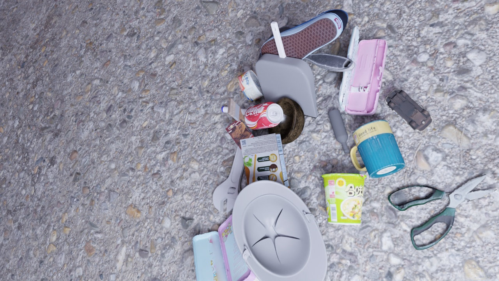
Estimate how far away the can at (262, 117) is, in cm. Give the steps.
Endpoints: (244, 121), (283, 111)
Physical span: about 10.4 cm
Span in the image = sqrt((283 - 244)^2 + (121 - 111)^2) = 40 px
Focal length: about 360 px
Depth = focal length * physical span / span in the image = 360 * 10.4 / 40 = 93.6 cm
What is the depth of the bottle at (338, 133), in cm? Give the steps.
Endpoints: (332, 108), (347, 153)
Physical span: about 11.5 cm
Span in the image = sqrt((347 - 332)^2 + (153 - 108)^2) = 47 px
Depth = focal length * physical span / span in the image = 360 * 11.5 / 47 = 88.1 cm
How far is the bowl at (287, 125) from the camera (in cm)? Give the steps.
Endpoints: (295, 101), (282, 143)
Physical span: about 11.6 cm
Span in the image = sqrt((295 - 282)^2 + (143 - 101)^2) = 44 px
Depth = focal length * physical span / span in the image = 360 * 11.6 / 44 = 94.9 cm
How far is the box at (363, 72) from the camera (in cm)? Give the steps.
Endpoints: (370, 39), (354, 114)
Physical span: about 18.4 cm
Span in the image = sqrt((370 - 354)^2 + (114 - 39)^2) = 77 px
Depth = focal length * physical span / span in the image = 360 * 18.4 / 77 = 86.0 cm
